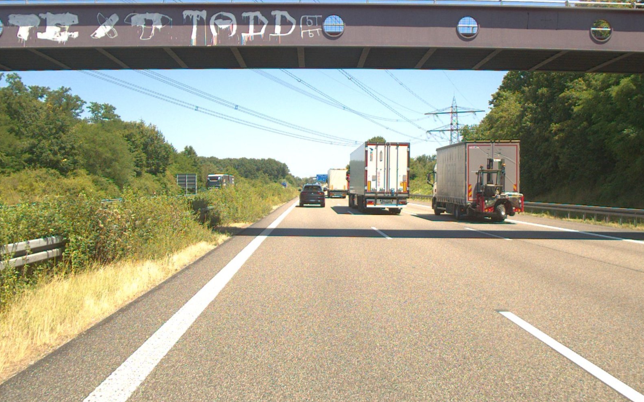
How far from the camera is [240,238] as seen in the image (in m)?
19.6

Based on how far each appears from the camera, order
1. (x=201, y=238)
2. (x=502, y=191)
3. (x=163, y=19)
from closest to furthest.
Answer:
(x=201, y=238)
(x=163, y=19)
(x=502, y=191)

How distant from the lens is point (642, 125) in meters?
36.1

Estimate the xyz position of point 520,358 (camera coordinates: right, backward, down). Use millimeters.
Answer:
(1804, -5965, 1366)

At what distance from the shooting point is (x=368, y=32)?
1924 cm

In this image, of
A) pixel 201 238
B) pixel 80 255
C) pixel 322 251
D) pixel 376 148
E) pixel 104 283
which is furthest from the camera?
pixel 376 148

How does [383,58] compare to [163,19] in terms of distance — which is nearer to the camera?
[163,19]

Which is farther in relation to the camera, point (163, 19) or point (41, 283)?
point (163, 19)

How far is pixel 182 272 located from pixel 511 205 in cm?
1965

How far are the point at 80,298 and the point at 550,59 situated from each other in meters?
17.4

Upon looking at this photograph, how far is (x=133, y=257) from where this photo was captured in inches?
511

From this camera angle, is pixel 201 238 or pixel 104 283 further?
pixel 201 238

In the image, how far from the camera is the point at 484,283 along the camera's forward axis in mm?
10647

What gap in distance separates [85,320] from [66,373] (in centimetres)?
204

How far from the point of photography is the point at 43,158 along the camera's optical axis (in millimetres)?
74407

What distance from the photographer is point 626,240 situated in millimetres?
20095

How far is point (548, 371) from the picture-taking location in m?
5.60

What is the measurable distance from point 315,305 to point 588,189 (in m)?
39.9

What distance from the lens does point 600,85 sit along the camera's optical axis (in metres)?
41.1

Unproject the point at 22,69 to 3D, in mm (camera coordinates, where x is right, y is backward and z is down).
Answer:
(-10236, -22234, -4282)

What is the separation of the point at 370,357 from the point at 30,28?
55.7ft

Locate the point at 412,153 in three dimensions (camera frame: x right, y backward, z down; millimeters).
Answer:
(5013, -36229, -2514)

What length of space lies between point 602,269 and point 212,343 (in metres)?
9.08
